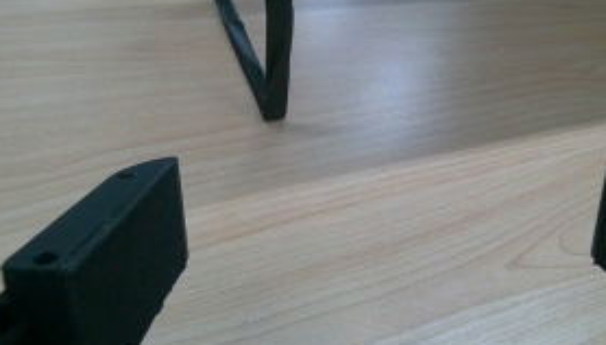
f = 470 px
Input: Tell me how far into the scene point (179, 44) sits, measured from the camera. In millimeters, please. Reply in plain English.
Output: Along the camera's viewing axis, point (179, 44) is 355 mm out.
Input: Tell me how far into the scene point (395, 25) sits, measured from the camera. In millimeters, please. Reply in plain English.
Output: Along the camera's viewing axis, point (395, 25) is 400 mm out.
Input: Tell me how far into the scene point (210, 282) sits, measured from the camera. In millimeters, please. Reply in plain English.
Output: Along the camera's viewing axis, point (210, 282) is 200 mm out.
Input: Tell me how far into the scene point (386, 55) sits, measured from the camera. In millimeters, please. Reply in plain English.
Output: Along the camera's viewing axis, point (386, 55) is 358 mm out.
